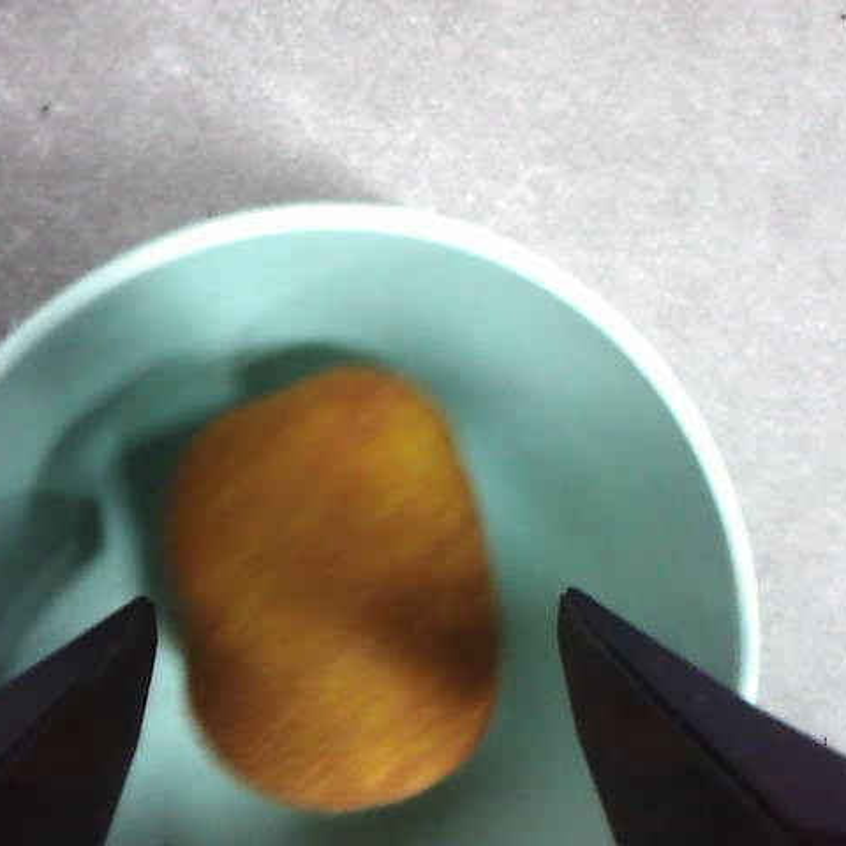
Wrist-cam up/down from the gripper axis toward the mint-teal bowl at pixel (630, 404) = up
the orange-brown fruit alignment move from the tool axis (centimetres; count right and down as positive) = -0.6, -0.8
end effector lateral offset to the mint-teal bowl (centimetres; count right as positive) = 4.0
